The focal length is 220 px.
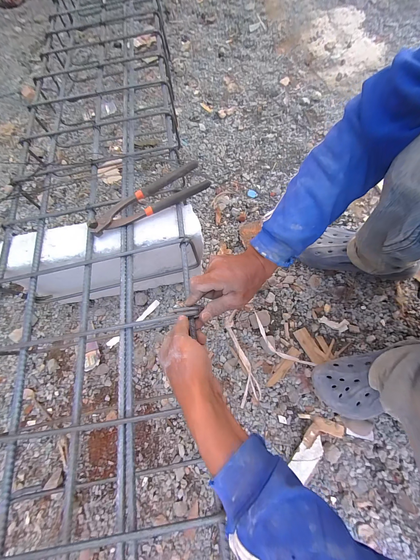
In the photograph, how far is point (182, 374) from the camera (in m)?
0.241

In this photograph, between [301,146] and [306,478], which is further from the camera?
[301,146]

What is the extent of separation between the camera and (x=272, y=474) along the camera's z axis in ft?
0.659

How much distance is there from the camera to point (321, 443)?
0.430 meters

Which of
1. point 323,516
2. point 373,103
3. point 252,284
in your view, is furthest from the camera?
point 252,284

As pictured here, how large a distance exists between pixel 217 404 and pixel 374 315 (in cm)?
45.7

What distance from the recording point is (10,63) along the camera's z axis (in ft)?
3.011

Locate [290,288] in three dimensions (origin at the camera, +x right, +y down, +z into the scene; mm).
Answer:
(194, 20, 541)

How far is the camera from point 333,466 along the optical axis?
0.418 m

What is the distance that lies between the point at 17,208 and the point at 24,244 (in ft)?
1.275

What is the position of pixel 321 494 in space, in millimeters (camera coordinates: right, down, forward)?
(203, 390, 408)

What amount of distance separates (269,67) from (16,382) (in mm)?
1315

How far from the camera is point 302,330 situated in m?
0.516

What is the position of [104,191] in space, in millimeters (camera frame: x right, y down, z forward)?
(-328, -276, 699)

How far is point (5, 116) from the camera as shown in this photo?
831 mm

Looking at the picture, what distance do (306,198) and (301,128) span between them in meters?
0.631

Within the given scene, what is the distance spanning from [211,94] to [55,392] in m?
1.054

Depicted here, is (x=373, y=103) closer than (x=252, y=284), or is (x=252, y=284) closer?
(x=373, y=103)

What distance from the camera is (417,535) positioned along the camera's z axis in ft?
1.248

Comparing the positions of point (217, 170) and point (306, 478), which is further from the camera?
point (217, 170)

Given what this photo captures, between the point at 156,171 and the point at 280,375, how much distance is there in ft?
2.253

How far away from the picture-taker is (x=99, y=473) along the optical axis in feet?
1.462

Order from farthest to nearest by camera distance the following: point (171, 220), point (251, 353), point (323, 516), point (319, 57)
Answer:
point (319, 57)
point (251, 353)
point (171, 220)
point (323, 516)
